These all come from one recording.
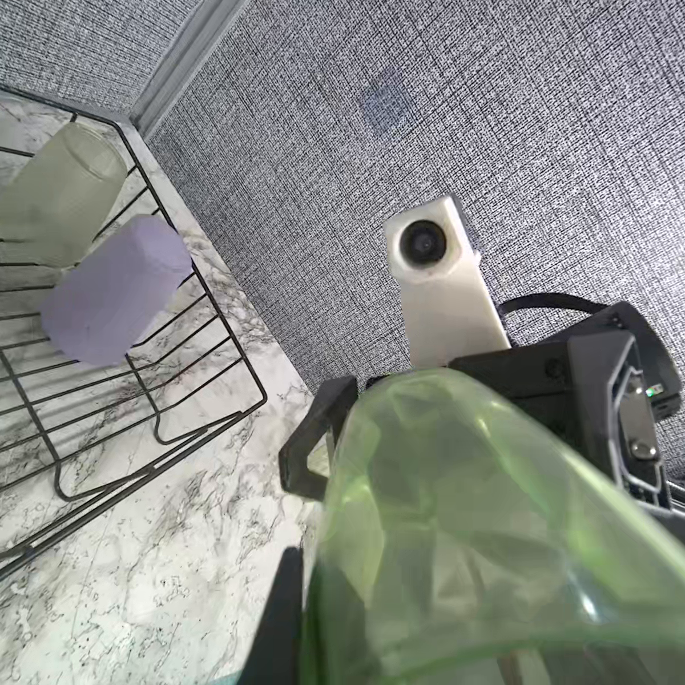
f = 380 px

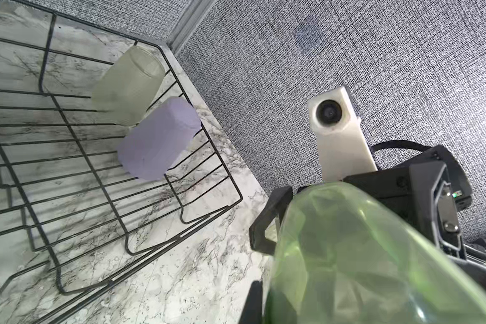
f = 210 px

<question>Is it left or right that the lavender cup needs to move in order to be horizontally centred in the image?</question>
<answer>Right</answer>
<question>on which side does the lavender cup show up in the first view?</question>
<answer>Left</answer>
